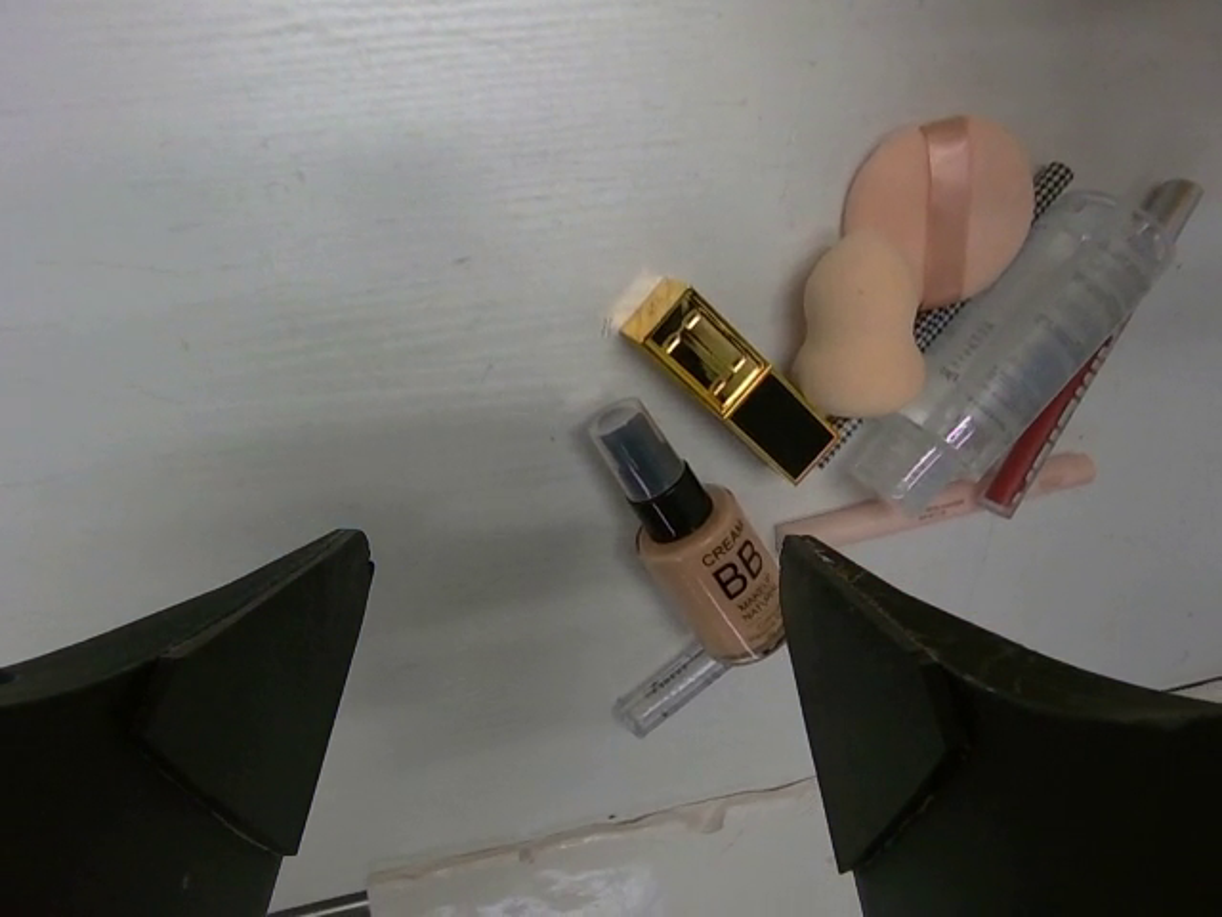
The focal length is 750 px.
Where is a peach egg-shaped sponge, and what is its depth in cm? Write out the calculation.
Pixel: (863, 325)
Opposite edges: (857, 232), (857, 417)
Span in pixels = 417 - 232 = 185 px
Physical span: about 5.6 cm
Depth = focal length * physical span / span in pixels = 750 * 5.6 / 185 = 22.7 cm
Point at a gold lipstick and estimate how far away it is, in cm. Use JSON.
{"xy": [726, 373], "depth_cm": 22.9}
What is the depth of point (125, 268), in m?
0.201
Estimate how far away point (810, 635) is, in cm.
12.8
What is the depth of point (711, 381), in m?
0.229
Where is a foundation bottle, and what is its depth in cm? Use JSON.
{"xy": [705, 564], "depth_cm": 23.1}
